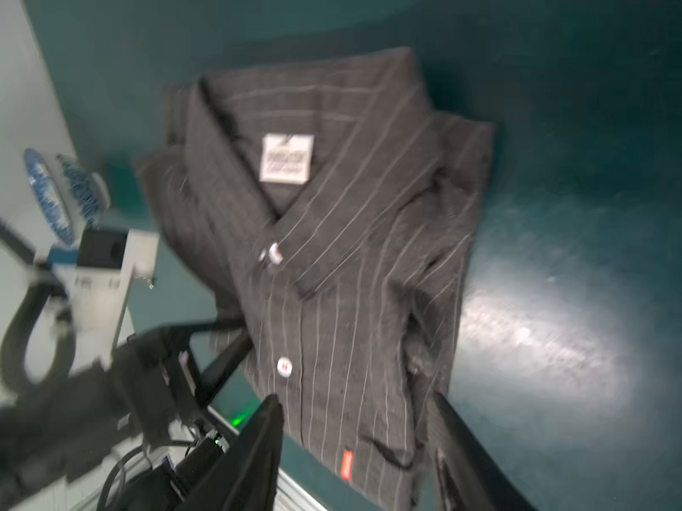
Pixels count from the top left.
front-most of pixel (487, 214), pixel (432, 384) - pixel (487, 214)
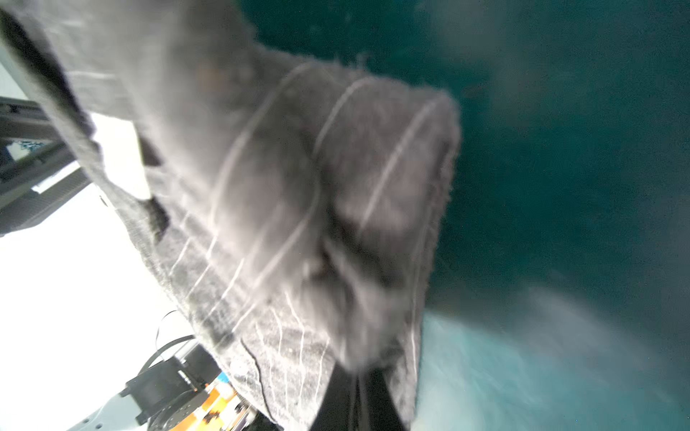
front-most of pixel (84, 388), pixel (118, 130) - pixel (118, 130)
